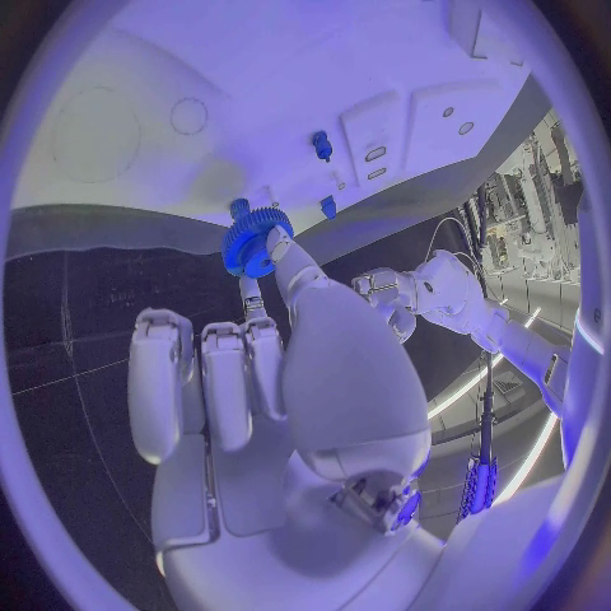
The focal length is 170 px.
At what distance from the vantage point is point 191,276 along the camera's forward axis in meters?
0.604

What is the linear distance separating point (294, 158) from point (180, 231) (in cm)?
14.7

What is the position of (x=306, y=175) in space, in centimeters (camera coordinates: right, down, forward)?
(0.6, -11.4, 16.7)

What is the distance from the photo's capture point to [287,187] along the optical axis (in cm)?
17.8

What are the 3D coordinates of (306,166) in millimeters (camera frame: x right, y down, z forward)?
(6, -113, 153)

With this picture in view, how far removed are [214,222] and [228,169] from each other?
0.077m

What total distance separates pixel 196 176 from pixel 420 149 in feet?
0.781

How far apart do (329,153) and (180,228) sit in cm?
17.3

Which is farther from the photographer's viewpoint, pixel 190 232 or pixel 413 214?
pixel 413 214

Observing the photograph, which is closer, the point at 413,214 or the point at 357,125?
the point at 357,125

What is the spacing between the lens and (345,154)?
0.148m

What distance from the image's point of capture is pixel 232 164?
0.119m

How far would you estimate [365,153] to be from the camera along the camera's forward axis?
0.462ft

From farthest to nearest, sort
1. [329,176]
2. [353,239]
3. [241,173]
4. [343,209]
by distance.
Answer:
[353,239]
[343,209]
[329,176]
[241,173]

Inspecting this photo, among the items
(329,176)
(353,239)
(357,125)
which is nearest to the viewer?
(357,125)

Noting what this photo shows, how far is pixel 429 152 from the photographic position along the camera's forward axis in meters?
0.145

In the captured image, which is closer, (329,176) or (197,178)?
(197,178)

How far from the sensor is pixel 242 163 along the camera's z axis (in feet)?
0.402

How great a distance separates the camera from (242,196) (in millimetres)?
164

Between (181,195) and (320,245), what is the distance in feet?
1.182

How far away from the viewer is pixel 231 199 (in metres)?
0.159

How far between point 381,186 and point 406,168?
0.154 ft

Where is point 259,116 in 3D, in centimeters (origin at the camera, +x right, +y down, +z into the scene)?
(-2.8, -10.3, 8.7)
